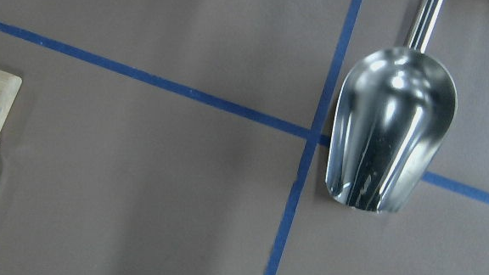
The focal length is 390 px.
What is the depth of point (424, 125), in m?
0.342
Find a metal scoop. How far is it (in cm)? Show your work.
Position in the image: (397, 103)
Endpoints: (363, 59), (456, 105)
Span in the image = sqrt((456 - 363)^2 + (105 - 59)^2) = 104 px
Physical span ≈ 8.6 cm
Depth = focal length * physical span / span in the image = 390 * 8.6 / 104 = 32.2 cm
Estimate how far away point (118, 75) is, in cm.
39.2
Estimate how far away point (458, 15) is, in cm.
39.2
